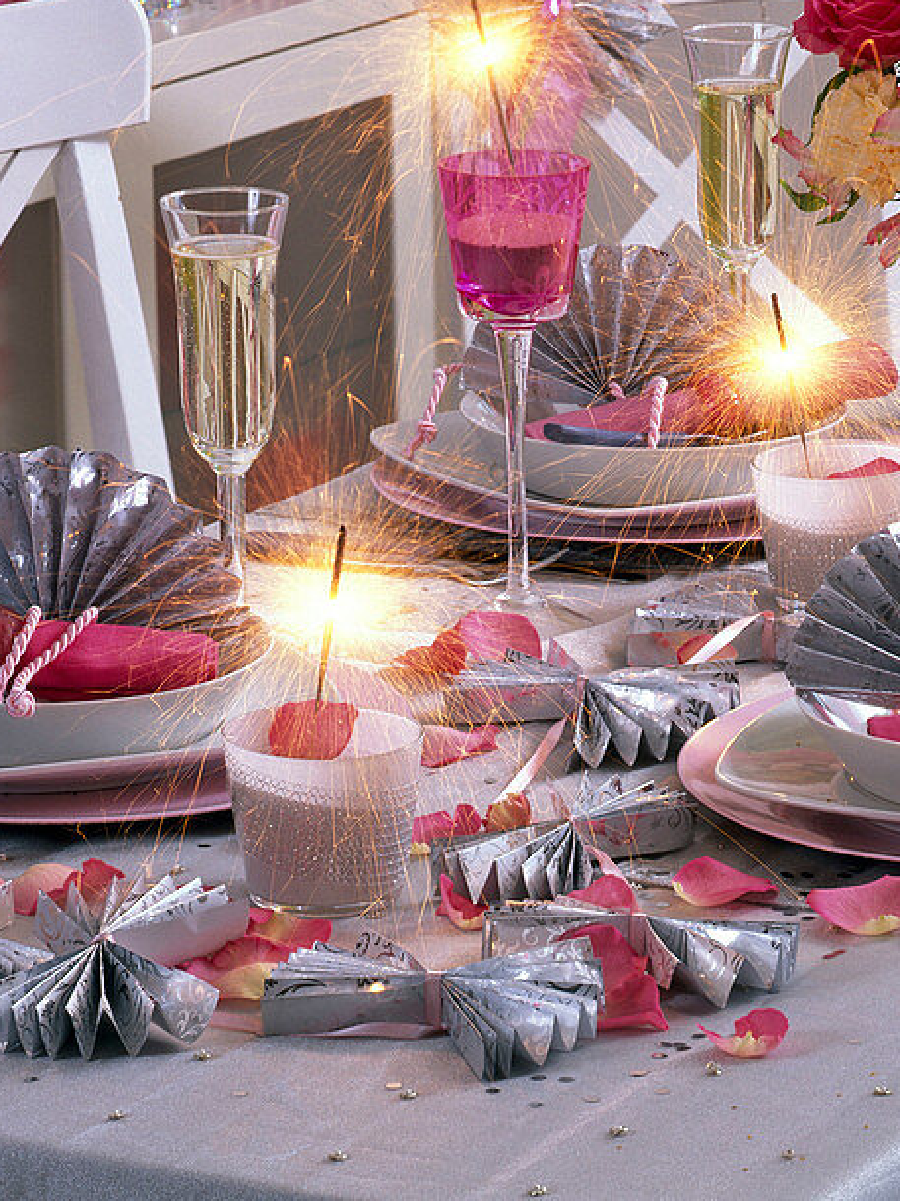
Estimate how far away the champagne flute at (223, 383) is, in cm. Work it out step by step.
Edges: (265, 189), (241, 578)
True size ≈ 18.6 cm
Apparent size = √((265 - 241)² + (578 - 189)²) = 390 px
Focal length ≈ 5930 px
Depth = focal length · true size / apparent size = 5930 · 18.6 / 390 = 282.8 cm
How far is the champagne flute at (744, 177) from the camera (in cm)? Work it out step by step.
Edges: (740, 22), (740, 301)
True size ≈ 14.4 cm
Apparent size = 301 - 22 = 279 px
Depth = focal length · true size / apparent size = 5930 · 14.4 / 279 = 306.1 cm
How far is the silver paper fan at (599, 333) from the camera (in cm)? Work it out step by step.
Edges: (476, 331), (731, 331)
True size ≈ 13.8 cm
Apparent size = 731 - 476 = 255 px
Depth = focal length · true size / apparent size = 5930 · 13.8 / 255 = 320.9 cm
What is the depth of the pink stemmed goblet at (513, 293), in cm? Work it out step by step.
Edges: (513, 151), (513, 606)
True size ≈ 21.8 cm
Apparent size = 606 - 151 = 455 px
Depth = focal length · true size / apparent size = 5930 · 21.8 / 455 = 284.1 cm
